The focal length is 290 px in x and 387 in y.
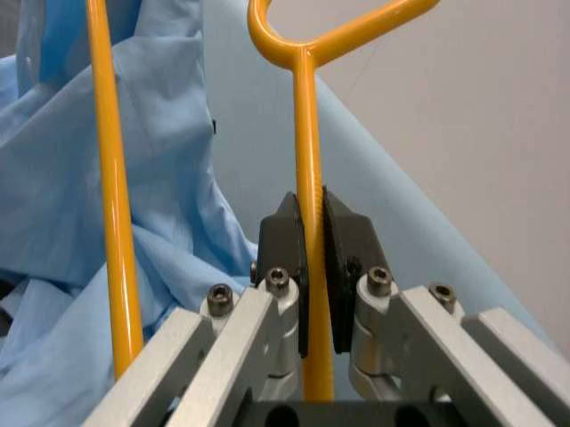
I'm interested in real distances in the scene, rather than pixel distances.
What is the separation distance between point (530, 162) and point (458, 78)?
0.581 ft

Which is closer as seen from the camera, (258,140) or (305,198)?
(305,198)

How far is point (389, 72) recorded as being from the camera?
0.64 metres

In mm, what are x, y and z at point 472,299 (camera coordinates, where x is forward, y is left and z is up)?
(499, -333, -111)

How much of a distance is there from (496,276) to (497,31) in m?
0.35

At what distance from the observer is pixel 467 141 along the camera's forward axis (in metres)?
0.58

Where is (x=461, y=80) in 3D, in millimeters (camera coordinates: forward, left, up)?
(576, -362, 203)

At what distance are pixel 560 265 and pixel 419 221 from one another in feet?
0.83

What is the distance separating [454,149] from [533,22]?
0.674 ft

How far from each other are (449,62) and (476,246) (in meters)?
0.29

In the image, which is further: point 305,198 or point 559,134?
point 559,134

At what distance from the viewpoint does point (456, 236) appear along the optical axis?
551mm

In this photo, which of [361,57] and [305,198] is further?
[361,57]

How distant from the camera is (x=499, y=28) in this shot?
21.48 inches

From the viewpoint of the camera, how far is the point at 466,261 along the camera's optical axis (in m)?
0.52

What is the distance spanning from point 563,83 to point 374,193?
35.3 centimetres

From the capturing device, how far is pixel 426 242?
1.755 ft

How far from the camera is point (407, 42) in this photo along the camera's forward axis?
62.1 centimetres

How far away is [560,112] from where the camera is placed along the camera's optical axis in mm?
509

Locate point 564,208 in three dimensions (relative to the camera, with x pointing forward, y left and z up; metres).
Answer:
(0.511, -0.506, 0.008)

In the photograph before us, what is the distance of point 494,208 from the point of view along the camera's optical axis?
559 mm
